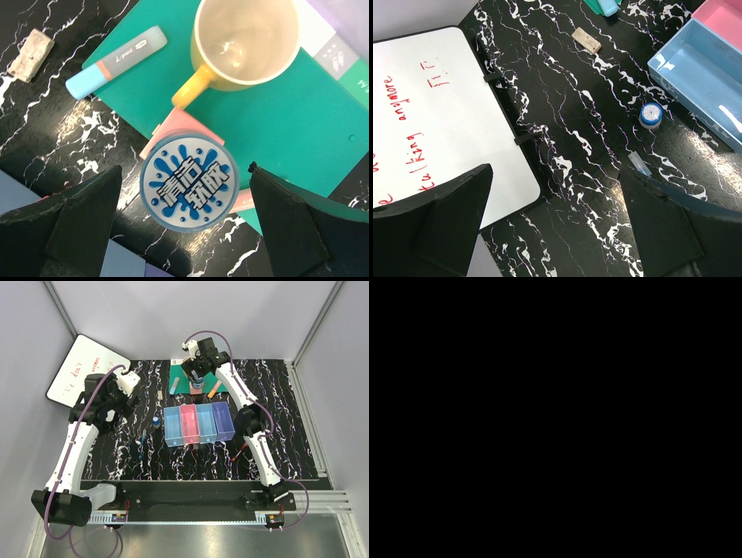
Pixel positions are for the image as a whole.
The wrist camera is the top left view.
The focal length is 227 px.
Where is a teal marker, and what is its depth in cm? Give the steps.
Location: (116, 53)
Edges: (69, 93), (163, 33)
Size in the image = √((163 - 69)² + (93 - 33)²) = 112 px
Actual size ≈ 11.9 cm
Depth = focal length × actual size / size in the image = 227 × 11.9 / 112 = 24.1 cm
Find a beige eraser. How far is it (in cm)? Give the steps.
Location: (31, 55)
Edges: (17, 78), (44, 34)
Size in the image = √((44 - 17)² + (78 - 34)²) = 52 px
Actual size ≈ 5.5 cm
Depth = focal length × actual size / size in the image = 227 × 5.5 / 52 = 24.0 cm
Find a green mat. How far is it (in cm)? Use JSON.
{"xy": [288, 115], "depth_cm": 27.1}
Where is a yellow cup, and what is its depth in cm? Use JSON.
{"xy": [248, 40], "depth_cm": 23.3}
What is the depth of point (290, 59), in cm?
16.7
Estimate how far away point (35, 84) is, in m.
0.25
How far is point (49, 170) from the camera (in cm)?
26.2
